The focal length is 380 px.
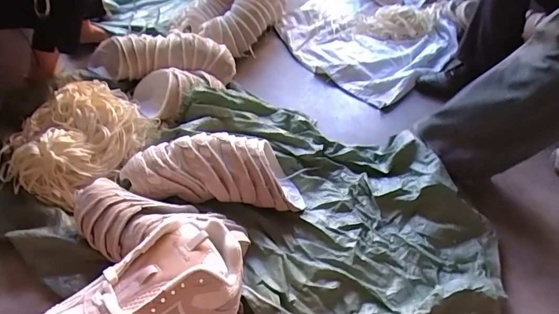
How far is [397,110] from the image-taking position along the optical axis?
132.5 cm

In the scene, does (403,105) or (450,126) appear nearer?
(450,126)

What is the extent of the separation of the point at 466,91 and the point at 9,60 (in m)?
1.224

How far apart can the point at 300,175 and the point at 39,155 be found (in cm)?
64.8

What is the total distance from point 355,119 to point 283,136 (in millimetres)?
315

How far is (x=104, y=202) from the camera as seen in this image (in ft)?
2.748

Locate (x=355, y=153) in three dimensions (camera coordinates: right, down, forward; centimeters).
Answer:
(22.3, -1.0, 112.9)

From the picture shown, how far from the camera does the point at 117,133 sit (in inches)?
40.17

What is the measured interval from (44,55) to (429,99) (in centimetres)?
122.7

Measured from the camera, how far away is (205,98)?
1.103 m

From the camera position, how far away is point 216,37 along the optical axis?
4.337 feet

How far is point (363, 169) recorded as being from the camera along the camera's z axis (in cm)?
110.0

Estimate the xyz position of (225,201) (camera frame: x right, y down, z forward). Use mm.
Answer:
(-136, 113, 969)

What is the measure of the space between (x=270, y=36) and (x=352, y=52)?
329mm

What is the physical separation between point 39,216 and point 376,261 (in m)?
0.813

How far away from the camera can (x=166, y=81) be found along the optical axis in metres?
1.121

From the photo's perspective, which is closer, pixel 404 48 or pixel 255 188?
pixel 255 188

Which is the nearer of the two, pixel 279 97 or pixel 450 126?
pixel 450 126

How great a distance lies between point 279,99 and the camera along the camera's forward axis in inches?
55.96

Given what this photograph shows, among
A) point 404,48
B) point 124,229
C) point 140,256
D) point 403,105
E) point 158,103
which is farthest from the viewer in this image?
point 404,48

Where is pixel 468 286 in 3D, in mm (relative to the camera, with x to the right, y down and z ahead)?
(422, 290, 858)

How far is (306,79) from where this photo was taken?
1395 mm

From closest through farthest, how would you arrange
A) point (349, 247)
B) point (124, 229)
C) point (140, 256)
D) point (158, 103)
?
point (140, 256), point (124, 229), point (349, 247), point (158, 103)
